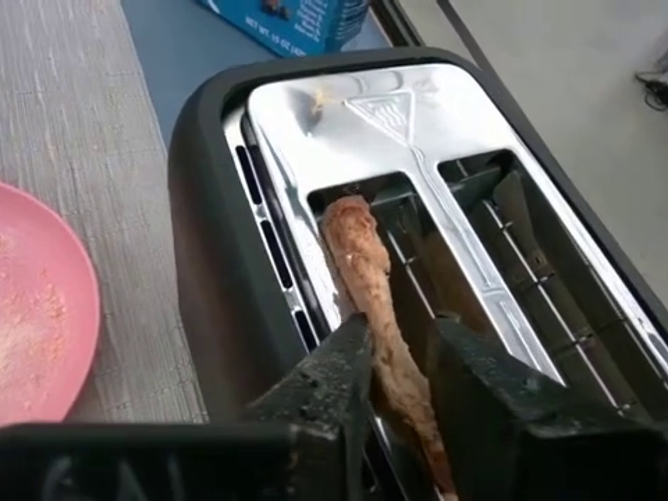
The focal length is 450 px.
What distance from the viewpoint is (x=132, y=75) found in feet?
1.18

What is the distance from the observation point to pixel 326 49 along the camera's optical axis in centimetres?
37.6

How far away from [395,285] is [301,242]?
3.2 cm

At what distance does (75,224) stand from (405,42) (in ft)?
1.09

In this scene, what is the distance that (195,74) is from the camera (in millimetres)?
376

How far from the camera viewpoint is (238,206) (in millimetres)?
125

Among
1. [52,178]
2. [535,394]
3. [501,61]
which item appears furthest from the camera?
[501,61]

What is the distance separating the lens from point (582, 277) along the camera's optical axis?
0.14 m

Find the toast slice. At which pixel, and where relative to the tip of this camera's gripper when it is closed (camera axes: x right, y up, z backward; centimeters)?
(370, 301), offset (-0.5, 0.7, -0.5)

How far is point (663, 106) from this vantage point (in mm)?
1960

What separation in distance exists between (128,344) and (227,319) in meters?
0.18

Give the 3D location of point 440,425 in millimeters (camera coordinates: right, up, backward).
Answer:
(22, -37, -93)

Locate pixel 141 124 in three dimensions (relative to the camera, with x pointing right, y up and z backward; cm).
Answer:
(-14.4, 9.4, -34.0)

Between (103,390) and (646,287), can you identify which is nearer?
(646,287)

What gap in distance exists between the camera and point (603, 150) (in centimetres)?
172.0

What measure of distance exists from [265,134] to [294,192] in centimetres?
2.3

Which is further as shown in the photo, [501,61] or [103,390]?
[501,61]

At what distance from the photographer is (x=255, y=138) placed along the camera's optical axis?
0.14 m

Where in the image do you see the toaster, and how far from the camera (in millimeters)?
(462, 265), 127 millimeters
